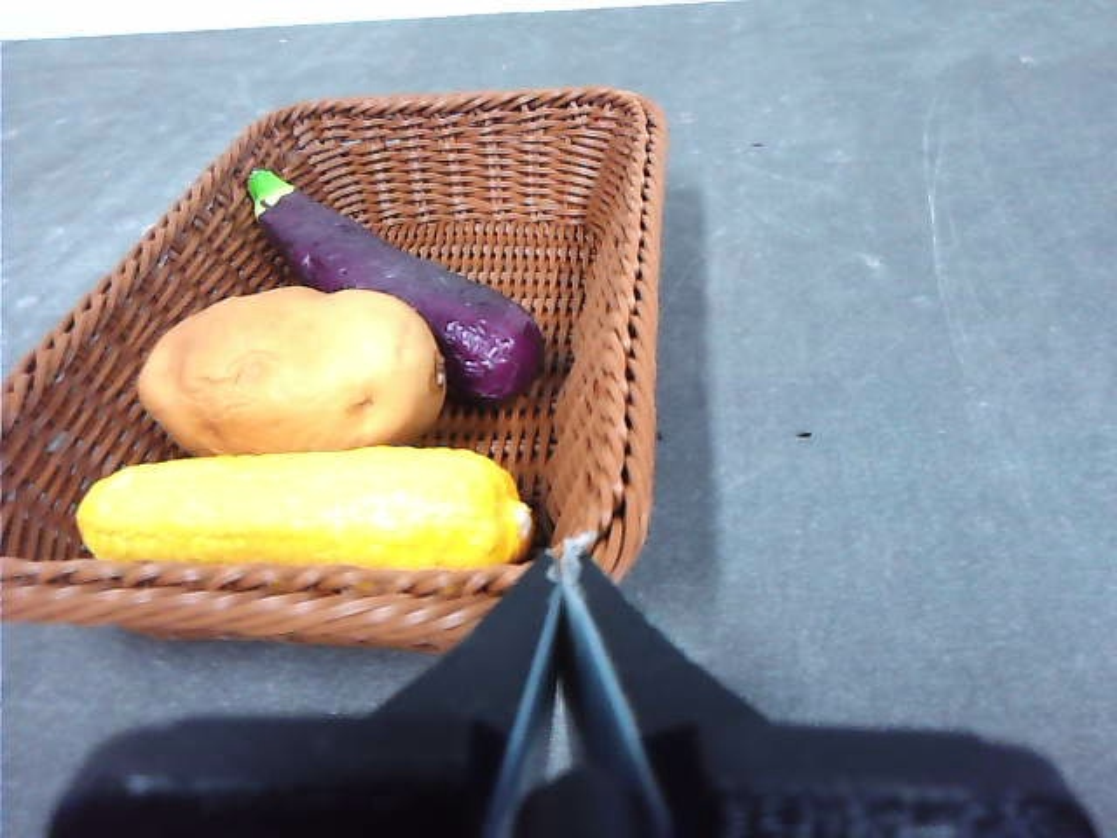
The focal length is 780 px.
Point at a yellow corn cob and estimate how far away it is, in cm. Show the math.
Position in the image: (370, 507)
Edges: (79, 508), (526, 508)
Span in the image = 526 − 79 = 447 px
Real span ≈ 12.7 cm
Distance from the camera = focal length × real span ÷ span in the image = 780 × 12.7 ÷ 447 = 22.2 cm
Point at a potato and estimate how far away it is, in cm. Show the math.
Position in the image: (292, 367)
Edges: (139, 375), (443, 362)
Span in the image = √((443 − 139)² + (375 − 362)²) = 304 px
Real span ≈ 9.1 cm
Distance from the camera = focal length × real span ÷ span in the image = 780 × 9.1 ÷ 304 = 23.3 cm
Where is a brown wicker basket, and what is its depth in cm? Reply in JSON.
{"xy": [529, 191], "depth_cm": 38.7}
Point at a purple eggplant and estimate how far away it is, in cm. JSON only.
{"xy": [491, 341], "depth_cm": 26.3}
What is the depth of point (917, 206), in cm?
39.3
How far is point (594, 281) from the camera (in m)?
0.330
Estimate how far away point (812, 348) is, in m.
0.321
